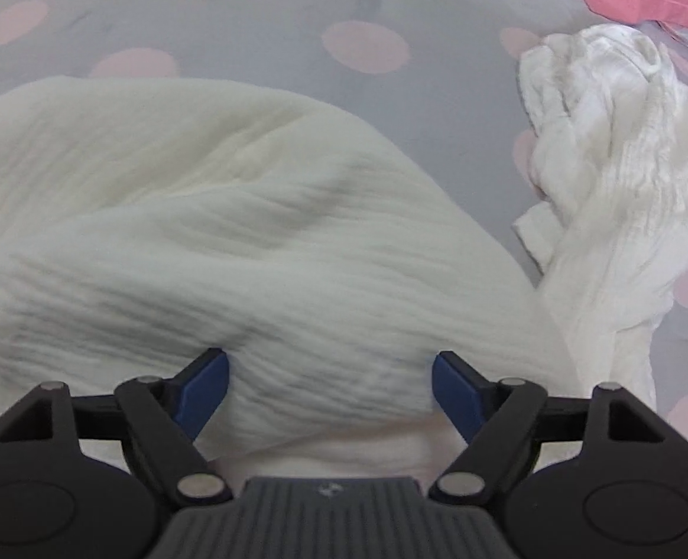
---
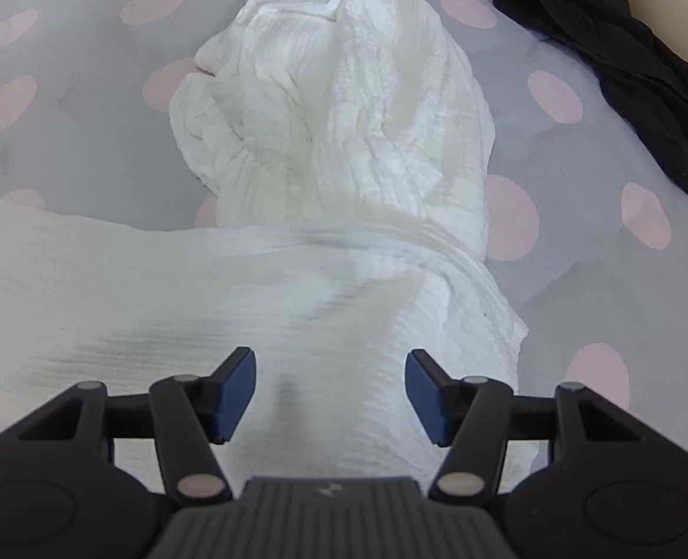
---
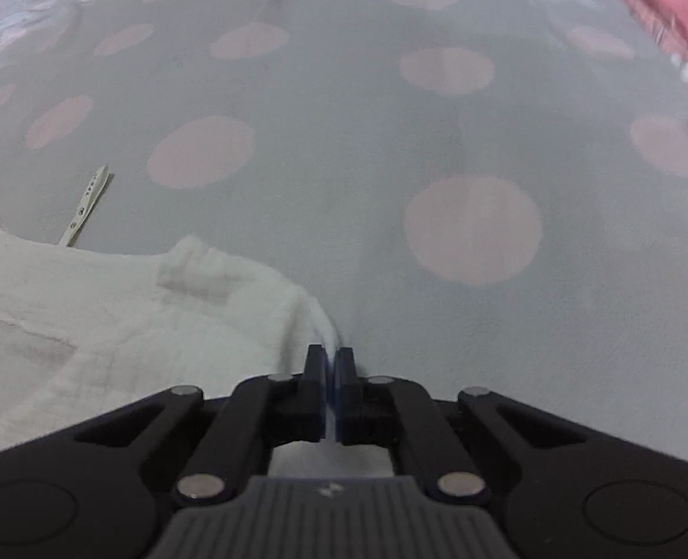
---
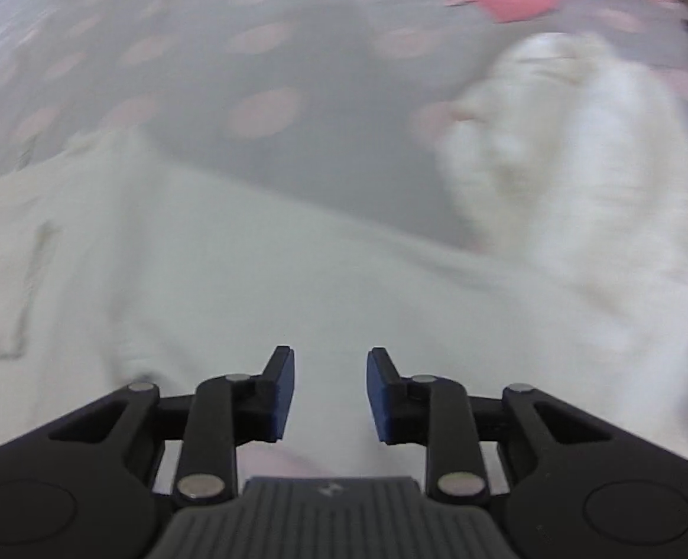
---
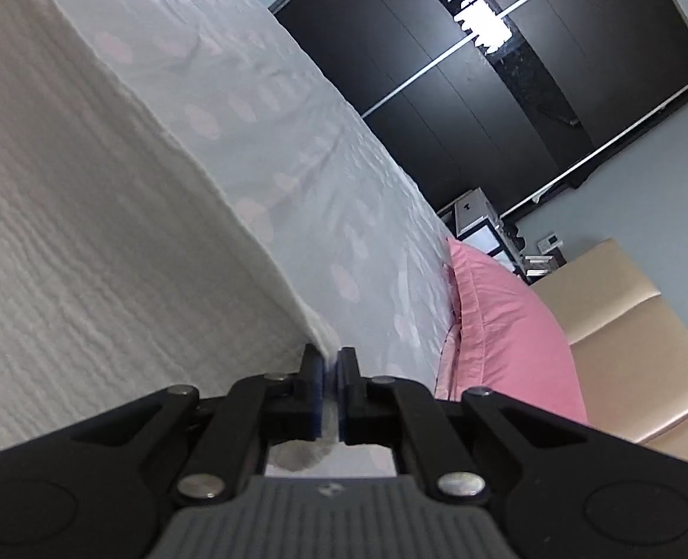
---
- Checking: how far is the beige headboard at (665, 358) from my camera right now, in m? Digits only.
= 0.933
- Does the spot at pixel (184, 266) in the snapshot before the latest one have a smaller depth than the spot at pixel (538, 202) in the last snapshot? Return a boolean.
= true
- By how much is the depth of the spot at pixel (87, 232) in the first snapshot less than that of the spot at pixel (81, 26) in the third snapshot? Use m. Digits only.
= 0.310
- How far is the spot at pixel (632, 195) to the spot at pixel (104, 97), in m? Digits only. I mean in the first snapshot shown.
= 0.335
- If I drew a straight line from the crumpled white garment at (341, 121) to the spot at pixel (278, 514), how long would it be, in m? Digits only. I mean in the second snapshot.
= 0.220
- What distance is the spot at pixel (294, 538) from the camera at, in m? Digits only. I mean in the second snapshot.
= 0.048
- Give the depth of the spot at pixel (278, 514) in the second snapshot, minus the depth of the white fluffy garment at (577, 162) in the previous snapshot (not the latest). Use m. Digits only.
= -0.229
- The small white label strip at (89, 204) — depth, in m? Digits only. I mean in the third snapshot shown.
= 0.248
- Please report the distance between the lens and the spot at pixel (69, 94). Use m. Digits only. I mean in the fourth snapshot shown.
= 0.495
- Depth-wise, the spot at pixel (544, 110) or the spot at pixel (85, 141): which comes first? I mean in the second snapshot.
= spot at pixel (85, 141)
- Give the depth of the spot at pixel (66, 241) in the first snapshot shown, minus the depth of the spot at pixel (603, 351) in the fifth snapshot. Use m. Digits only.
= -1.000
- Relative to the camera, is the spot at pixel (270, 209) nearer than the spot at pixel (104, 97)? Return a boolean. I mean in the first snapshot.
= true
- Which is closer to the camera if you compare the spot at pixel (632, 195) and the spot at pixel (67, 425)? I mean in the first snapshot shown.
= spot at pixel (67, 425)
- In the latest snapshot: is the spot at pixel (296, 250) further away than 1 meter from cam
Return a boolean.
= false
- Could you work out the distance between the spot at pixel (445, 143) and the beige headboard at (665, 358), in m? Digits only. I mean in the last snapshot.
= 1.704
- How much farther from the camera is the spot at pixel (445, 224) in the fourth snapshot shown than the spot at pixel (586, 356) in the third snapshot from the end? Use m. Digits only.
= 0.154
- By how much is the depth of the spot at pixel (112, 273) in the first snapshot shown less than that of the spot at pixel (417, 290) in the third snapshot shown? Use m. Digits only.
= 0.071
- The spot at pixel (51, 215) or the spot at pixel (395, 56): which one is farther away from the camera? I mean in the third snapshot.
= spot at pixel (395, 56)
